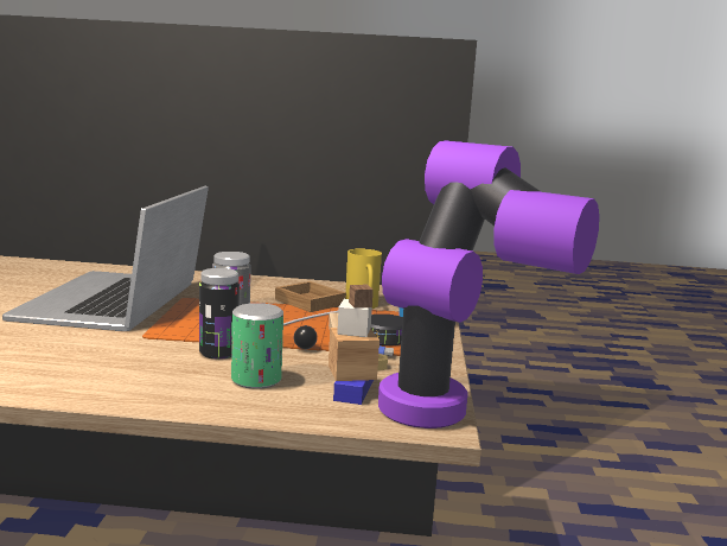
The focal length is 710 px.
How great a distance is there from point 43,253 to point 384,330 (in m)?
1.05

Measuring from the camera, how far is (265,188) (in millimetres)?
1727

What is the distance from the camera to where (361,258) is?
142.0 centimetres

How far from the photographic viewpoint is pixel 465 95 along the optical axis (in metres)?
1.64

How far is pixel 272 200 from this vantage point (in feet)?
5.68

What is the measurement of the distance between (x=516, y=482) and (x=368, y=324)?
1.43 meters

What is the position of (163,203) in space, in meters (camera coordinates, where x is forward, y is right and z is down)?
(1.249, -0.354, -0.123)

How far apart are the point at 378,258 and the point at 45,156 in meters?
0.92

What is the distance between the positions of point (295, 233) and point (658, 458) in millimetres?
1550

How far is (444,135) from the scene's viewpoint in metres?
1.67

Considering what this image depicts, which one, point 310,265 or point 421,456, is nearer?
point 421,456

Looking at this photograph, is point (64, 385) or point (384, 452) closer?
point (384, 452)

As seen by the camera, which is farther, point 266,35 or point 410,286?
point 266,35

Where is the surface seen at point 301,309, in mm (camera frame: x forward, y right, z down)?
(1410, -123, 72)

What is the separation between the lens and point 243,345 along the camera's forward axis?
3.300 ft

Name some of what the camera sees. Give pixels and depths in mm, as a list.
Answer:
- cube [354,356]: 994 mm
- block [361,296]: 993 mm
- mug [364,271]: 1425 mm
- can [256,345]: 1003 mm

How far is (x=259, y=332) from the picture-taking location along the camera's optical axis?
3.276 ft

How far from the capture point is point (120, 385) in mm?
1008
